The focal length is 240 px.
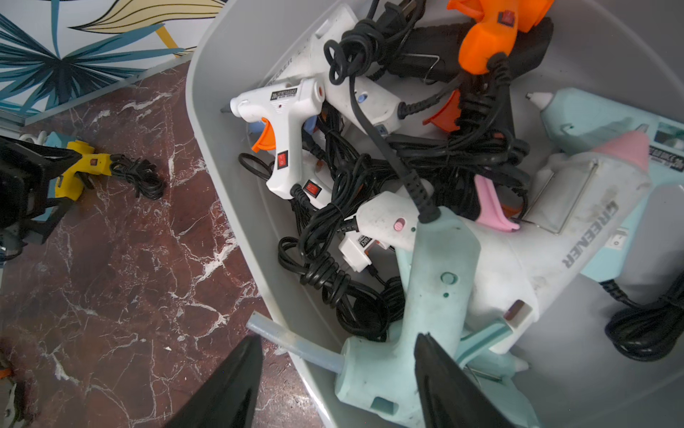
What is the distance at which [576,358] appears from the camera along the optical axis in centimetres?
19.5

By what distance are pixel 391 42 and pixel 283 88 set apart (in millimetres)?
110

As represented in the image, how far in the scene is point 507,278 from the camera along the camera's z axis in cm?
16.2

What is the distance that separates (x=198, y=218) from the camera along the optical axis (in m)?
0.34

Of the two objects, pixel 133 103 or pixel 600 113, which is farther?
pixel 133 103

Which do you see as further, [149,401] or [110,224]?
[110,224]

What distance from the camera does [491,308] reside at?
167 millimetres

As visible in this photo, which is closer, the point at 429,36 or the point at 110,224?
the point at 429,36

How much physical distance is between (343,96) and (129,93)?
43.8 cm

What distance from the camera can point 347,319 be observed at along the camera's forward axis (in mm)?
203

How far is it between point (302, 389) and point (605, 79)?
393mm

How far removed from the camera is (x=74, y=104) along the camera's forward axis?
50.2cm

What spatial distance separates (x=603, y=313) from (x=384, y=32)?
284 mm

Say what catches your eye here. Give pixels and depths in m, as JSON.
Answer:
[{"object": "mint glue gun", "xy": [425, 297], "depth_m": 0.143}]

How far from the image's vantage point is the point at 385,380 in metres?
0.16

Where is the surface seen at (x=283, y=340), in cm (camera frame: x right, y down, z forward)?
(-3.7, 8.6, 17.0)

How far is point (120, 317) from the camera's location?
1.215 feet

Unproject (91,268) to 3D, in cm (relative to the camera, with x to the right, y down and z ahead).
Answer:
(-41.4, 9.2, 40.5)
